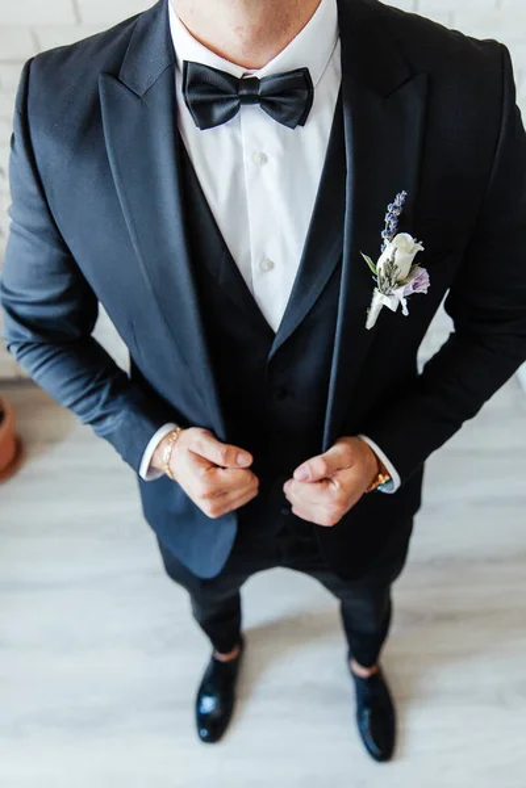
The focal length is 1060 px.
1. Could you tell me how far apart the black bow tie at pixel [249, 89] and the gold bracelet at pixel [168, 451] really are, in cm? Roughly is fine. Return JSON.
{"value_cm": 47}
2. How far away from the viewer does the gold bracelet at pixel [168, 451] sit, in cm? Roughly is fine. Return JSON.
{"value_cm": 137}
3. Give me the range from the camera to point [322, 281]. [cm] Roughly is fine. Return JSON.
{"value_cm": 121}
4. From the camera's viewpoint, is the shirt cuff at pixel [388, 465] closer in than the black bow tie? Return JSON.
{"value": false}
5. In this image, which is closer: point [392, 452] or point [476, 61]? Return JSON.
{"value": "point [476, 61]"}
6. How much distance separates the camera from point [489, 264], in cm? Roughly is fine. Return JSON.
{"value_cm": 127}
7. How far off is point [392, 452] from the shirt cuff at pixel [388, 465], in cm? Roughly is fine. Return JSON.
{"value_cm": 2}
